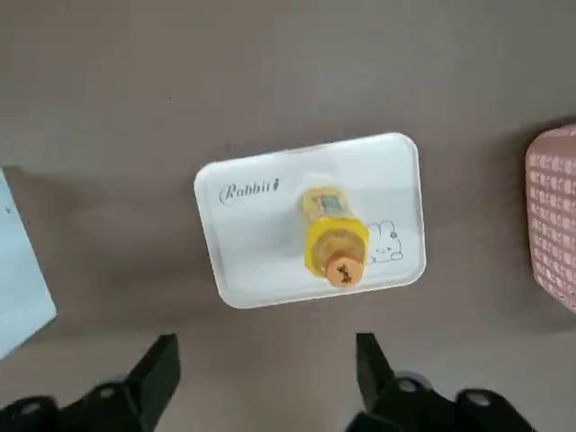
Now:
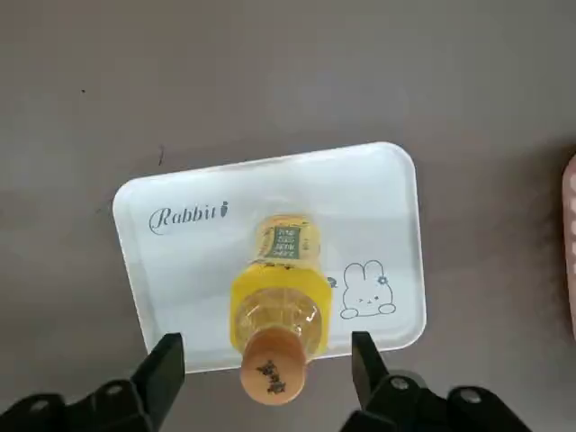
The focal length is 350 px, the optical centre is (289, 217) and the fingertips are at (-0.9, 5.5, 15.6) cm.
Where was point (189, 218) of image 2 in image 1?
[250, 192]
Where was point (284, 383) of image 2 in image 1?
[351, 277]
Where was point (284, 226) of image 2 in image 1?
[326, 195]
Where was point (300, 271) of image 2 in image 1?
[350, 220]
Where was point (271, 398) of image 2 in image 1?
[343, 286]
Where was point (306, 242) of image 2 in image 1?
[344, 206]
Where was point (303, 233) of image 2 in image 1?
[340, 200]
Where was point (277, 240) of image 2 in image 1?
[325, 204]
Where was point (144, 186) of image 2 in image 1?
[216, 169]
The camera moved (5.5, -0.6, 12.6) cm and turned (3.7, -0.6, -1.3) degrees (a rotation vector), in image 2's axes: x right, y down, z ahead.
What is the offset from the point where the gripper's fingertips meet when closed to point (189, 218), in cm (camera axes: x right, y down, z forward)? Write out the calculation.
Same point in image 1: (250, 192)
Lens distortion: small
Without the rotation = (250, 192) rotated by (-3.7, 0.6, 1.3) degrees = (254, 214)
Parallax in x = 254 - 189 = 65 px
Pixels from centre = 254 - 289 = -35 px
Depth = (focal length * move right - pixels from centre * move ahead) / parallax = (350 * 5.5 - (-35) * 12.6) / 65 = (1925 - (-441)) / 65 = 2366 / 65 = 36.4 cm
Right of the camera = (x - centre x) * depth / focal length = (189 - 289) * 36.4 / 350 = -10.4 cm
Down from the camera = (y - centre y) * depth / focal length = (218 - 217) * 36.4 / 350 = 0.1 cm
Offset = (right, down, depth) - fingertips = (-10.4, 0.1, 36.4) - (-0.9, 5.5, 15.6) = (-9.5, -5.4, 20.8) cm
Is that point where the fingertips would close? no
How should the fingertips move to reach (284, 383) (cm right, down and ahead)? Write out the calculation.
Same point in image 1: (351, 277)
Lens distortion: small
Without the rotation = (351, 277) rotated by (-3.7, 0.6, 1.3) degrees = (354, 302)
Parallax in y = 302 - 383 = -81 px
Pixels from centre = 302 - 217 = 85 px
Depth = (focal length * move down - pixels from centre * move ahead) / parallax = (350 * (-0.6) - 85 * 12.6) / (-81) = (-210 - 1071) / (-81) = -1281 / (-81) = 15.8 cm
Right of the camera = (x - centre x) * depth / focal length = (284 - 289) * 15.8 / 350 = -0.2 cm
Down from the camera = (y - centre y) * depth / focal length = (383 - 217) * 15.8 / 350 = 7.5 cm
Offset = (right, down, depth) - fingertips = (-0.2, 7.5, 15.8) - (-0.9, 5.5, 15.6) = (0.7, 2.0, 0.2) cm
Is that point where the fingertips would close? no
